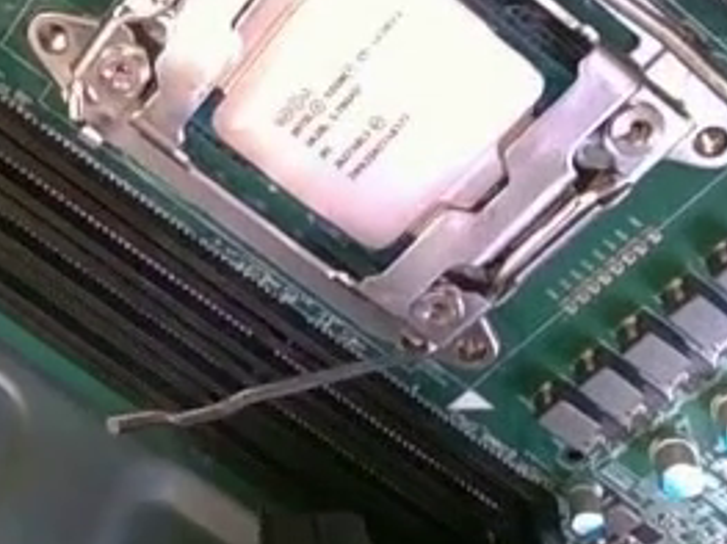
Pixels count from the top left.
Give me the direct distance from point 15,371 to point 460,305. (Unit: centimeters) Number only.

8.9

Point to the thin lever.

250,399

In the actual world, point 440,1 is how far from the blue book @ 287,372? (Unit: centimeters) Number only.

not in view

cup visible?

nope

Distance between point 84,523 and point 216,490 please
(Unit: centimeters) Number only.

3.5

